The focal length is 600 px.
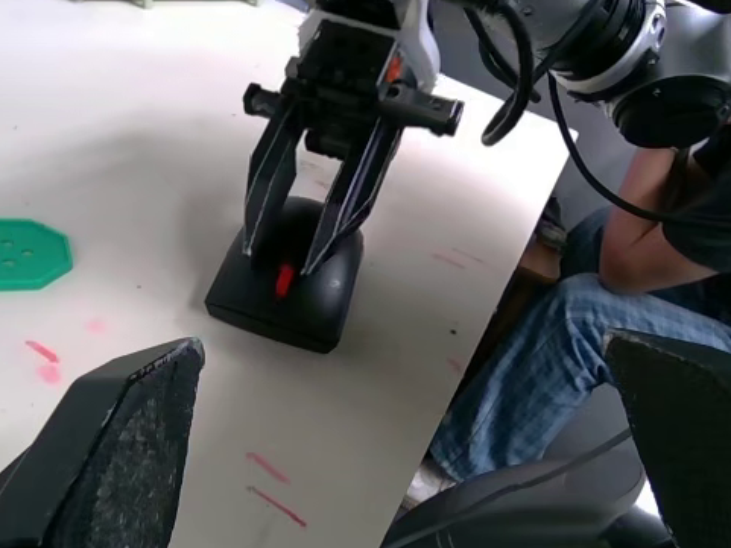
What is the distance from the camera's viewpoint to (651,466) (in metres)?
0.09

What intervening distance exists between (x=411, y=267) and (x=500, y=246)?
86 mm

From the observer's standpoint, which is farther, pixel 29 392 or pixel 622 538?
pixel 622 538

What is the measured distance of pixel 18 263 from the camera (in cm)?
23.5

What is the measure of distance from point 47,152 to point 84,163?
0.02 meters

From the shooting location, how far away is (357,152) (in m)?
0.26

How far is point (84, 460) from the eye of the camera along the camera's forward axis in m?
0.06

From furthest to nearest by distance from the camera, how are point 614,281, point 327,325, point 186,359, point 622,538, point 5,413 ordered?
point 614,281 > point 622,538 > point 327,325 > point 5,413 > point 186,359

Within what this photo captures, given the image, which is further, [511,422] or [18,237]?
[511,422]

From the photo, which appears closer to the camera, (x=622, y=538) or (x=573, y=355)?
(x=622, y=538)

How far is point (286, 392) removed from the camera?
22.8cm

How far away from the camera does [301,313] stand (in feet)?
0.79

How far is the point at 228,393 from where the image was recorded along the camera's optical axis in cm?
21.9

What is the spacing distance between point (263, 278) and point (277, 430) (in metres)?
0.07

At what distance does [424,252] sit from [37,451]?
304mm

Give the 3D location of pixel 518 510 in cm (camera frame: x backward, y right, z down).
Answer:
(-43.2, 11.3, 17.4)

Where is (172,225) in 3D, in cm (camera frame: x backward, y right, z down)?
(-29.5, -9.5, -2.4)

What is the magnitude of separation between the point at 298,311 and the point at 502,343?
33.47 inches

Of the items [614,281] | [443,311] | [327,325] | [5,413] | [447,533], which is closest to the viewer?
[5,413]

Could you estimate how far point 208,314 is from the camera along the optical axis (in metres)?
0.25

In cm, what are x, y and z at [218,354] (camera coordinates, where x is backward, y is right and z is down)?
(-23.4, -5.8, 3.2)

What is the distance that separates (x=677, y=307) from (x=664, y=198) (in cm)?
18.5

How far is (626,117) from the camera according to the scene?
357 mm
